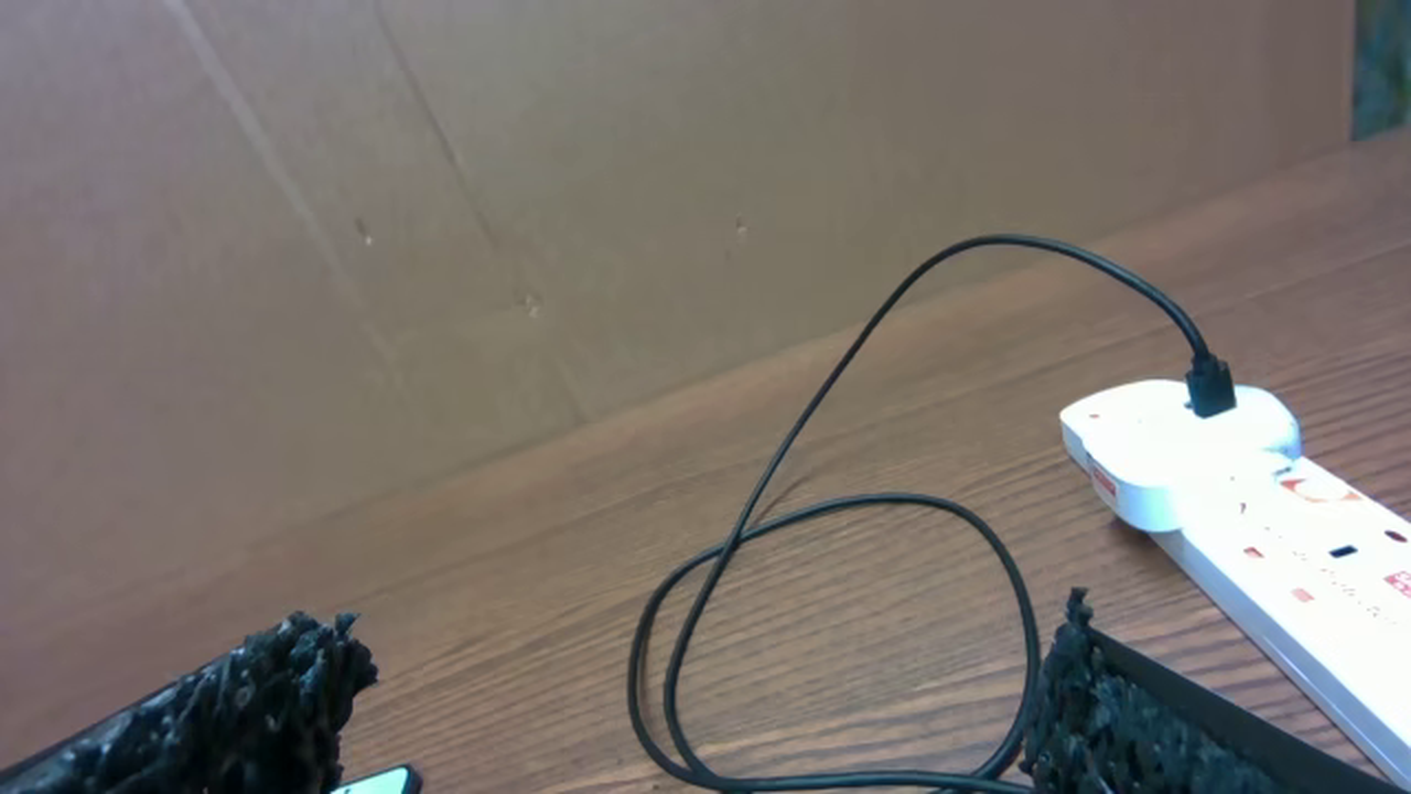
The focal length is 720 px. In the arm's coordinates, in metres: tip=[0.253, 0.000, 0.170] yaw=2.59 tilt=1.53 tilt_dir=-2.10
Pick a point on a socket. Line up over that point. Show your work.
Socket: at (1293, 526)
Where the gripper would land: below the image
Error right in the image ≈ 0.169 m
Error up in the image ≈ 0.143 m
Image right, in the arm's axes = (cos(yaw), sin(yaw)) = (cos(2.59), sin(2.59)) = (-0.852, 0.524)
Image up, in the arm's axes = (-sin(yaw), cos(yaw)) = (-0.524, -0.852)
Move = error right * image right + error up * image up = 0.169 * (-0.852, 0.524) + 0.143 * (-0.524, -0.852) = (-0.219, -0.033) m
Target = tip + move = (0.253, 0.000) + (-0.219, -0.033) = (0.034, -0.033) m
Length of the move = sqrt((-0.219)^2 + (-0.033)^2) = 0.221 m
Already lined up (within 0.02 m)? 0.221 >= 0.02, so no
